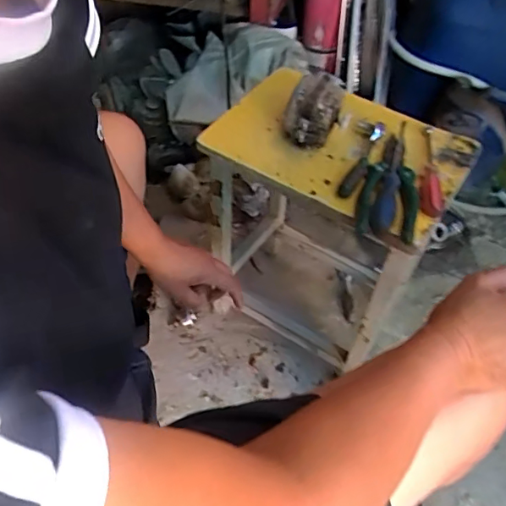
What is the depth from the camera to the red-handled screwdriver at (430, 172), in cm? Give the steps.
Opposite edges: (427, 127), (433, 218)
Actual size parallel to the image plane ≈ 12.1 cm
Apparent size = √((433 − 427)² + (218 − 127)²) = 91 px
Focal length ≈ 520 px
Depth = focal length × actual size ÷ apparent size = 520 × 12.1 ÷ 91 = 69.1 cm
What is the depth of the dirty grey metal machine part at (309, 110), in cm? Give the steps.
Opposite edges: (331, 75), (296, 145)
Actual size parallel to the image plane ≈ 10.4 cm
Apparent size = √((331 − 296)² + (145 − 75)²) = 78 px
Depth = focal length × actual size ÷ apparent size = 520 × 10.4 ÷ 78 = 69.3 cm
